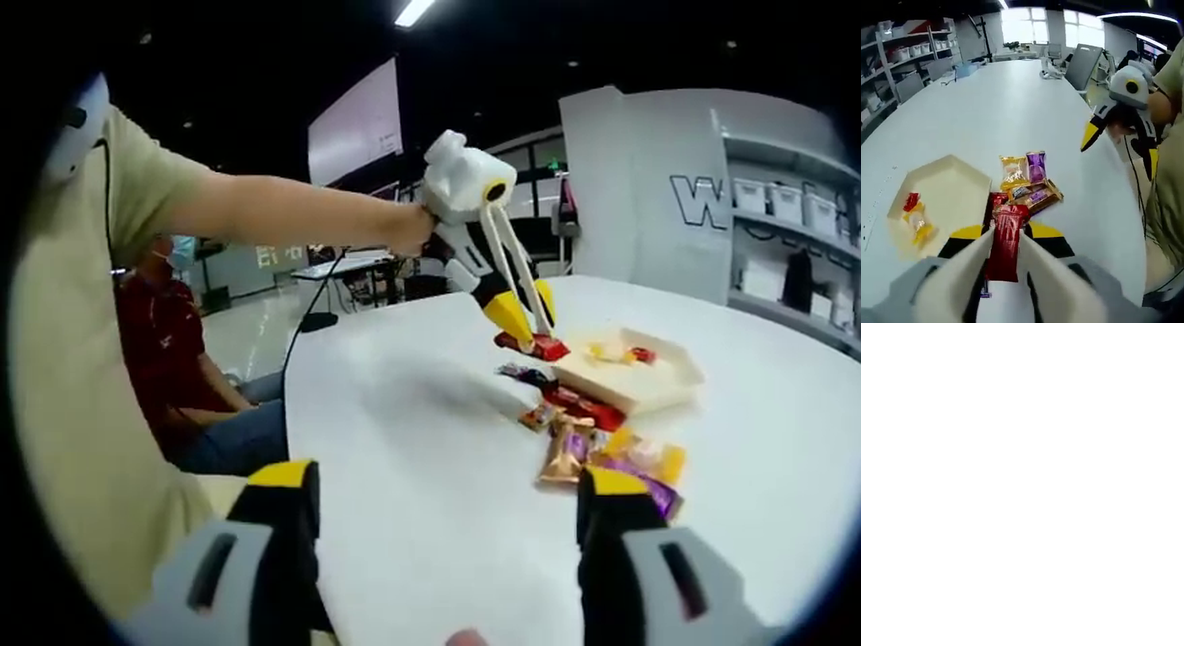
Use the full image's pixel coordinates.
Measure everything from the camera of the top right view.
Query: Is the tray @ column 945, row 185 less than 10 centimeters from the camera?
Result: No.
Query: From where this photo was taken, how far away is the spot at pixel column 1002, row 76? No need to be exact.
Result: Approximately 78 centimeters.
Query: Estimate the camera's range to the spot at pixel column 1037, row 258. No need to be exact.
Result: Approximately 6 centimeters.
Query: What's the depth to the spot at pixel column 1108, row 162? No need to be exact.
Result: Approximately 27 centimeters.
